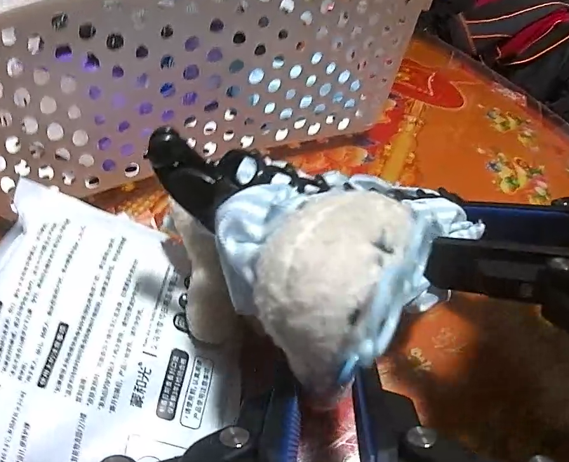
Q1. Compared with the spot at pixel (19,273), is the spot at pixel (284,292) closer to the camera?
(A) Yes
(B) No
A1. A

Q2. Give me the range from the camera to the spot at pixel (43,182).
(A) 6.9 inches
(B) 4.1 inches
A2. A

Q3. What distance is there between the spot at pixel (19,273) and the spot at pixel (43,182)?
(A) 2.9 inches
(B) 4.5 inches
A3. A

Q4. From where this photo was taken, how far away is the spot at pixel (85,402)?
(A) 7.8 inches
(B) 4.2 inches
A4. B

